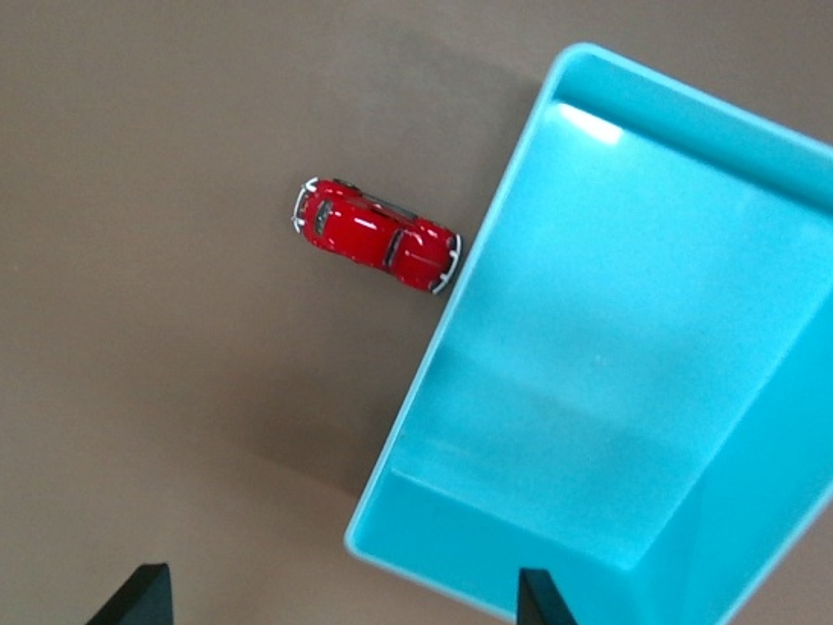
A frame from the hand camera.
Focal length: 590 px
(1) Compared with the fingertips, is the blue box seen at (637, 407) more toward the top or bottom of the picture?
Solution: Top
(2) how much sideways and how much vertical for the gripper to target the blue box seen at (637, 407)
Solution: Right by 7.7 inches; up by 0.0 inches
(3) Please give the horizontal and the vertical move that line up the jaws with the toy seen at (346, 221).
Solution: Left by 0.6 inches; up by 5.0 inches
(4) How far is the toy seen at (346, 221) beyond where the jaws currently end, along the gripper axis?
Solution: 9.2 inches
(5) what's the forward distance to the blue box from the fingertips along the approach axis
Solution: 10.4 inches
